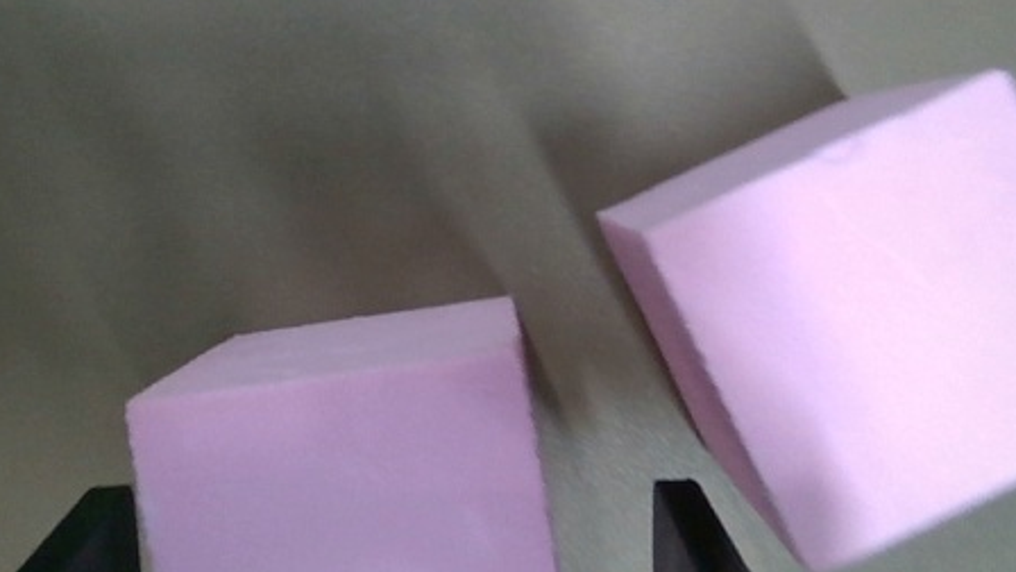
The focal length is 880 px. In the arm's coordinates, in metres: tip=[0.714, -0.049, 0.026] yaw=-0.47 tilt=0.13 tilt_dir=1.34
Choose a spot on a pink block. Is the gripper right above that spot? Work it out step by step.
Pink block: at (350, 527)
Where the gripper would land: (398, 498)
Offset right in the image ≈ -0.005 m
Offset up in the image ≈ 0.004 m
Image right, in the arm's axes = (cos(yaw), sin(yaw)) = (cos(-0.47), sin(-0.47)) = (0.892, -0.453)
Image up, in the arm's axes = (-sin(yaw), cos(yaw)) = (0.453, 0.892)
Move = offset right · image right + offset up · image up = -0.005 · (0.892, -0.453) + 0.004 · (0.453, 0.892) = (-0.003, 0.006) m
Target = tip + move = (0.714, -0.049) + (-0.003, 0.006) = (0.711, -0.043) m
Distance to move = √((-0.003)² + 0.006²) = 0.007 m
Lined up (within 0.02 m)? 0.007 < 0.02, so yes
